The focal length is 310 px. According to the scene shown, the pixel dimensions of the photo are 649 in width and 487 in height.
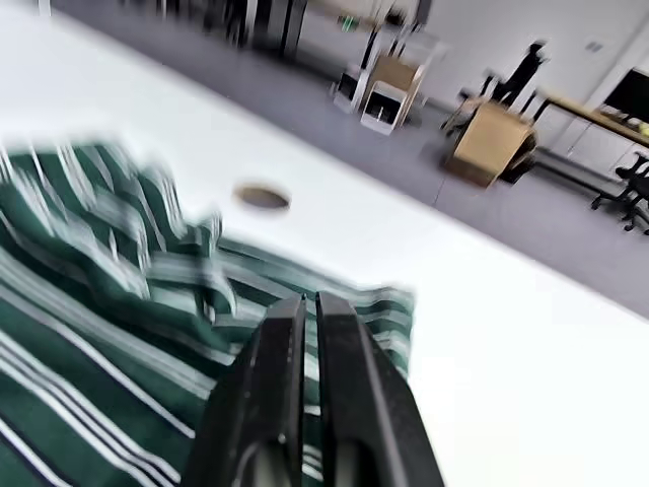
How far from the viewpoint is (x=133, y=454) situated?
0.143 metres

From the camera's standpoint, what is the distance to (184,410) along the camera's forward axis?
0.159m

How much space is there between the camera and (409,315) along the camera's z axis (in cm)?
24.2

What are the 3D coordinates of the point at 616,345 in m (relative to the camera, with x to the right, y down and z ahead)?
(0.293, 0.081, 0.305)

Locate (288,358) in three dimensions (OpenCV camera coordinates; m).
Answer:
(-0.007, 0.020, 0.066)

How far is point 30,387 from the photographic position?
5.84 inches

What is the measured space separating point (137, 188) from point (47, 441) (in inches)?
6.76

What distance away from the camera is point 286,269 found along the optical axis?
24.8 centimetres

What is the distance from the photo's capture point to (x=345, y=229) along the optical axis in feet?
1.036

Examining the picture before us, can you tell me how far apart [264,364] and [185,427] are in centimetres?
12.3

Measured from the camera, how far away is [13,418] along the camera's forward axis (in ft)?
0.449

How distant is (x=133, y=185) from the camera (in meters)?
0.236

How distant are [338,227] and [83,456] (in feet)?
0.816

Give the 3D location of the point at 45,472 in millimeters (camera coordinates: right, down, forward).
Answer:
(-119, 89, 128)

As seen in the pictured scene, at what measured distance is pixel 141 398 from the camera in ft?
0.519

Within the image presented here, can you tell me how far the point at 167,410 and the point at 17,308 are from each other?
10.3 cm

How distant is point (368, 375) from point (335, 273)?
0.201 m

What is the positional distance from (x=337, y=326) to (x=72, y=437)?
0.150m
